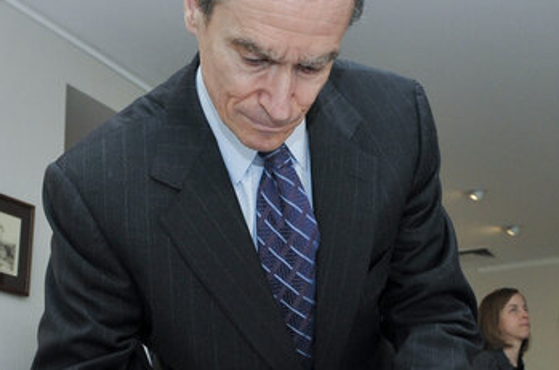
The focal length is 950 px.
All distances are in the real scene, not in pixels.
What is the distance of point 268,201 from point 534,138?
4664mm

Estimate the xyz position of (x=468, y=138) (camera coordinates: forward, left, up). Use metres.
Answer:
(5.57, -1.11, 0.27)

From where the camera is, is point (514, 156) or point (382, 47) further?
point (514, 156)

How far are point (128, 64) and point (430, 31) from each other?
4.58 ft

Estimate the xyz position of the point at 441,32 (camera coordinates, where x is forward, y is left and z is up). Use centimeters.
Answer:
(430, -73, 68)

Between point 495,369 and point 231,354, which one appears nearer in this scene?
point 231,354

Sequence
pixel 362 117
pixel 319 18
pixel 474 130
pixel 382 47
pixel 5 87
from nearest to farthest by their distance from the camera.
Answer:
pixel 319 18, pixel 362 117, pixel 5 87, pixel 382 47, pixel 474 130

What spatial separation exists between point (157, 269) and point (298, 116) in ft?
0.78

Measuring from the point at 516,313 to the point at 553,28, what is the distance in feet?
4.59

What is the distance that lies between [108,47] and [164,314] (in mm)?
3346

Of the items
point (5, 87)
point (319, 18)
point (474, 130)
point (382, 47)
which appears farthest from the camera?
point (474, 130)

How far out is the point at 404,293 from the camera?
121 cm

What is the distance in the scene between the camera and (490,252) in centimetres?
820

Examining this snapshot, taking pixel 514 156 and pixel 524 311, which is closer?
pixel 524 311

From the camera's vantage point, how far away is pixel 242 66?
1.07 meters

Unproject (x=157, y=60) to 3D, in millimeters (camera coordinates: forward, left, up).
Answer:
(4434, 559, 572)

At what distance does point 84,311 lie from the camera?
107 cm

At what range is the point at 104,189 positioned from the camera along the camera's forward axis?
43.8 inches

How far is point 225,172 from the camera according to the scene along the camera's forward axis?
3.65 ft

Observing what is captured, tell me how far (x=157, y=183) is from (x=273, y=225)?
0.48ft

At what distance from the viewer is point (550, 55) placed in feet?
14.9

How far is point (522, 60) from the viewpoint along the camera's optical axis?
4583 millimetres

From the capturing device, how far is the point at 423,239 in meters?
1.22
